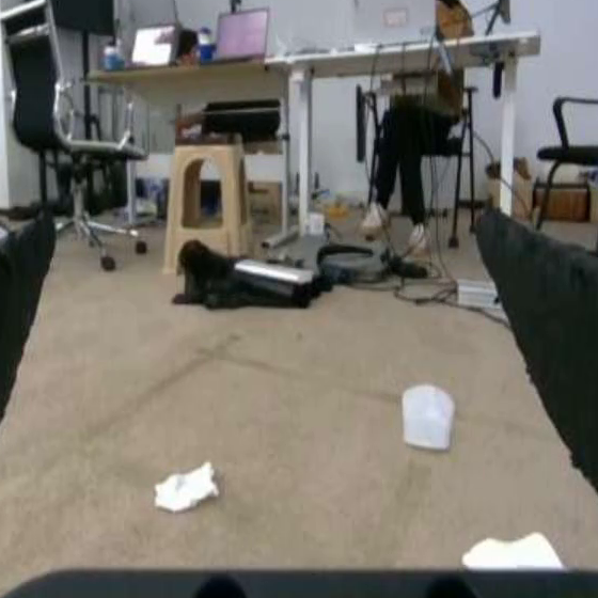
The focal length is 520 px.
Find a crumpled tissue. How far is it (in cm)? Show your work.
Pixel: (186, 490)
Edges: (153, 502), (216, 479)
Span in the image = √((216 - 153)² + (502 - 479)²) = 67 px
True span ≈ 10.9 cm
Distance = focal length · true span / span in the image = 520 · 10.9 / 67 = 84.6 cm
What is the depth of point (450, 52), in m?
2.218
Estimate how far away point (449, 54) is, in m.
2.237
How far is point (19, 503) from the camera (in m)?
0.884
